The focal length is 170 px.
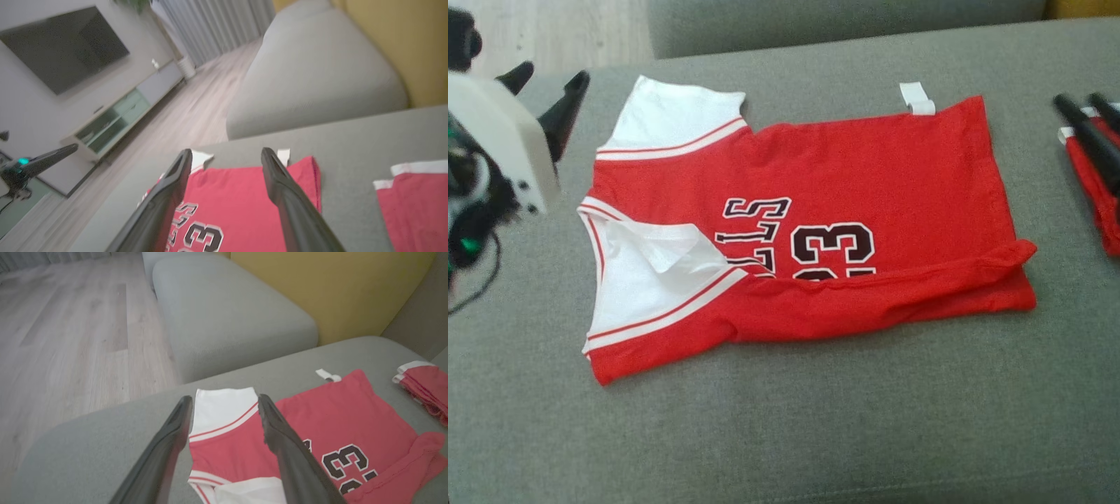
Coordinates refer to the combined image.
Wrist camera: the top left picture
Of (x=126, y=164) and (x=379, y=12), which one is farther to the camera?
(x=126, y=164)

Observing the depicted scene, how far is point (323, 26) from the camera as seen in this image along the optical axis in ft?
2.878

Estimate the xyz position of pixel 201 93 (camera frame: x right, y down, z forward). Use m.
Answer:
(-0.312, -0.630, 2.344)

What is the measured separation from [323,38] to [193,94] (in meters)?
1.947

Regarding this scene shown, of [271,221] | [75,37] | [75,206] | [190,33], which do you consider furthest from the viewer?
[190,33]

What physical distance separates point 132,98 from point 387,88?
8.236 feet

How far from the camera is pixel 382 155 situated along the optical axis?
0.866ft

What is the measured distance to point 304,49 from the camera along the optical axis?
2.513ft

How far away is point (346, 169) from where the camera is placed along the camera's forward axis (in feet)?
0.897

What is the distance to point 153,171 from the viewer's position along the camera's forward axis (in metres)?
0.582

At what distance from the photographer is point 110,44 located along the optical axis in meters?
2.383

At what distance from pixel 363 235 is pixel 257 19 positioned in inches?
148.70

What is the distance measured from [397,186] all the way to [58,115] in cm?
267.2

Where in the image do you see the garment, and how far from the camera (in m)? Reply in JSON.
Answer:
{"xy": [228, 196], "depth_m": 0.343}

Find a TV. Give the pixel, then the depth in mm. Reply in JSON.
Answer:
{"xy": [63, 46], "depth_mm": 1913}

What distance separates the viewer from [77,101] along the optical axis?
2.033 metres

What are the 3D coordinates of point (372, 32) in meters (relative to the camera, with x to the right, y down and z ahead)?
(0.586, -0.426, 0.655)

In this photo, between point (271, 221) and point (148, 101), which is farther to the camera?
point (148, 101)

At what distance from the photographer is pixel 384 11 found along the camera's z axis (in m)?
0.505
